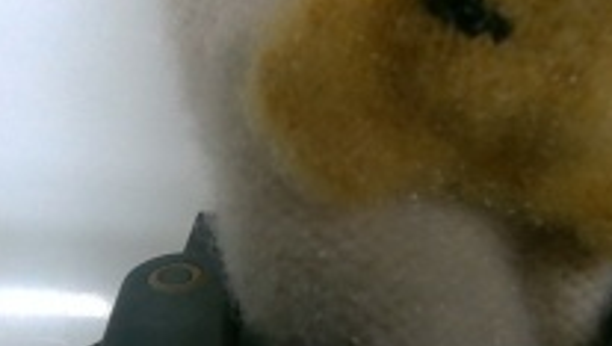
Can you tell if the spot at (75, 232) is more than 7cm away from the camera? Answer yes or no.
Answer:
yes
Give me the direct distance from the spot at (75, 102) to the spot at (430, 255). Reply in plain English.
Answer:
Best guess: 9.2cm.
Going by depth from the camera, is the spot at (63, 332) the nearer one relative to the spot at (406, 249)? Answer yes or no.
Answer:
no
